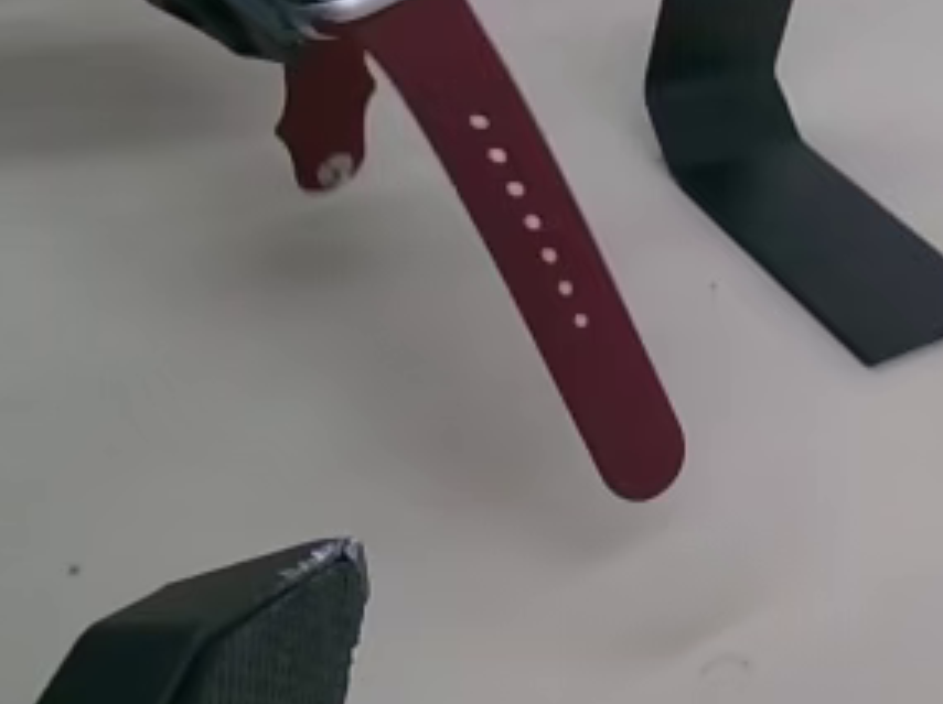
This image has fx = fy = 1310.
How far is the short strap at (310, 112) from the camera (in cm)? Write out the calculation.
Real span ≈ 2.0 cm
Endpoints: (282, 108), (364, 121)
Apparent span = √((364 - 282)² + (121 - 108)²) = 83 px
Distance from the camera = focal length · real span / apparent span = 1310 · 2.0 / 83 = 31.6 cm
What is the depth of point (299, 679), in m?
0.09
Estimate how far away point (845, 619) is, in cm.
28.4
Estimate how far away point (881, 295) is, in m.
0.38
